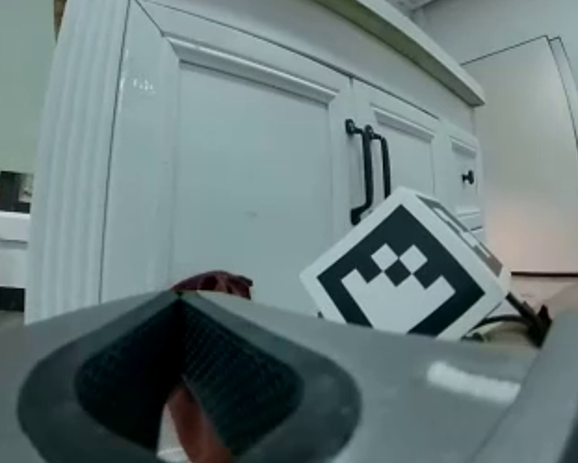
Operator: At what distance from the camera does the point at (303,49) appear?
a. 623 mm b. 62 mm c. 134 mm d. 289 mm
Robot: d
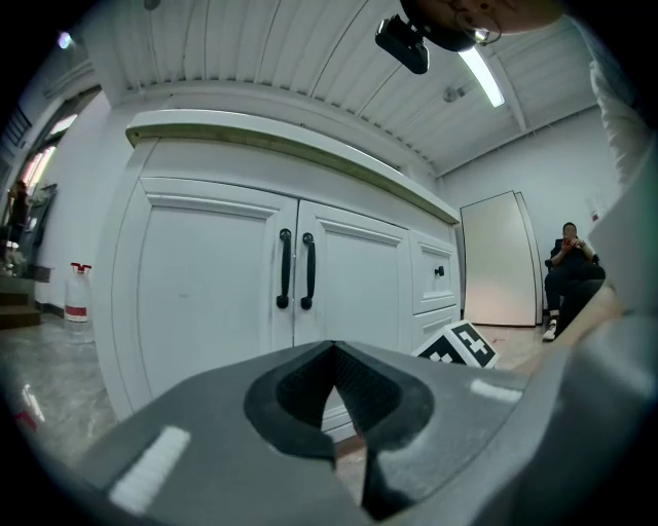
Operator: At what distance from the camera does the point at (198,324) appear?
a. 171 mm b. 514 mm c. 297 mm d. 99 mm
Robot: a
